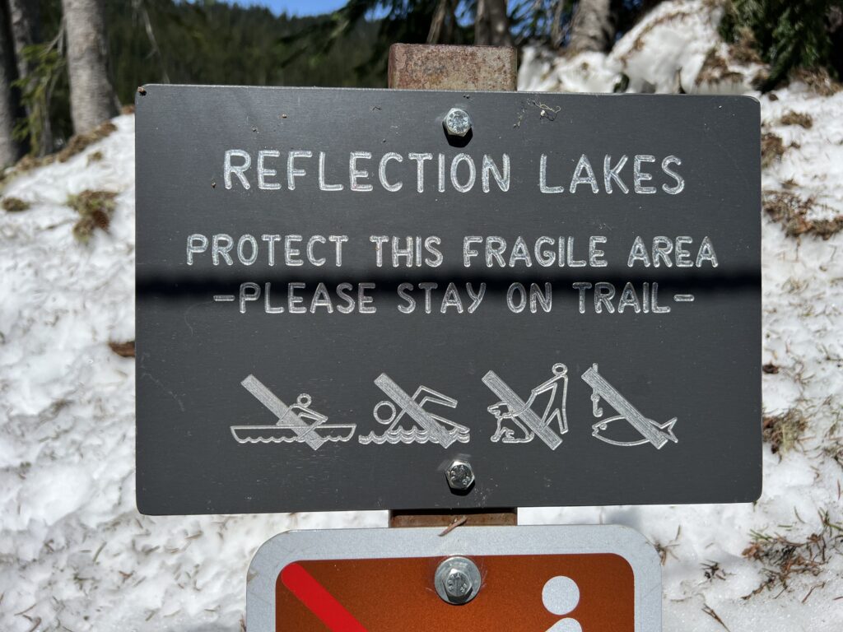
**Question:** Find the true width of the hex bolt at (457, 581). Tell me briefly.
**Answer:** For the hex bolt at (457, 581), the width is 3.2 centimeters.

**Question:** How big is the dark gray sign at (444, 300) along its longest side? Answer in a sentence.
**Answer:** The span of the dark gray sign at (444, 300) along its longest direction is 44.3 centimeters.

**Question:** How wide is the rusted metal post at (453, 77), for grasping purposes? Tell me briefly.
**Answer:** The rusted metal post at (453, 77) is roughly 9.5 centimeters across.

**Question:** Distance of the dark gray sign at (444, 300) relative to the rusted metal post at (453, 77)? Answer in a sentence.
**Answer:** From the rusted metal post at (453, 77) to the dark gray sign at (444, 300) it is 17.7 centimeters.

**Question:** Along the viewing direction, how far away is the dark gray sign at (444, 300)? Answer in a sentence.
**Answer:** As far as I can tell, the dark gray sign at (444, 300) is 74.8 centimeters from the camera.

